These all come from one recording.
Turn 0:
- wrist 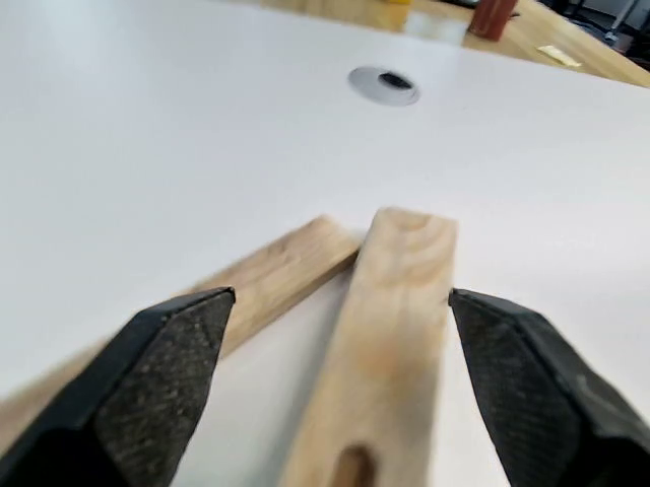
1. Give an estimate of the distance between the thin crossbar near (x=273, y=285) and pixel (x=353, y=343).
About 3.8 cm.
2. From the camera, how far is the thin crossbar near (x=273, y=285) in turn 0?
About 11.5 cm.
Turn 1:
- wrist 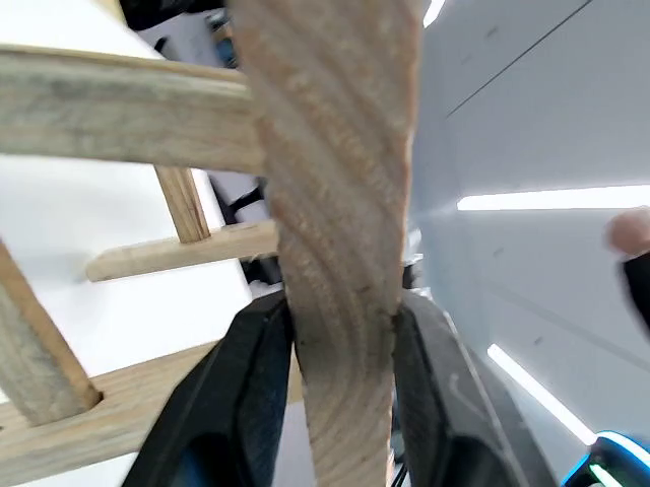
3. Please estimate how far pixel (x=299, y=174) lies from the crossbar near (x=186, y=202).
About 19.5 cm.
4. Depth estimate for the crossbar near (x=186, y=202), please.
About 23.1 cm.
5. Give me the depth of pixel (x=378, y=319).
About 7.9 cm.
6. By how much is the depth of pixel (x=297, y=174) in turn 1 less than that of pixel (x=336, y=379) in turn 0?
2.3 cm.
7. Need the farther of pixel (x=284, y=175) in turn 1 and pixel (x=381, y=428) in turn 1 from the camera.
Pixel (x=381, y=428) in turn 1.
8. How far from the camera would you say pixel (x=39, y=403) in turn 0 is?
About 8.4 cm.
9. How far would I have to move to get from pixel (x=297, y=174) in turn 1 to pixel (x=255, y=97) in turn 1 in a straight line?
About 1.7 cm.
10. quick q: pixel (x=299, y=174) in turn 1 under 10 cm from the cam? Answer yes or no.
Yes.
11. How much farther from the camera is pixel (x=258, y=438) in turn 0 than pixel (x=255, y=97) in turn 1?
3.0 cm.
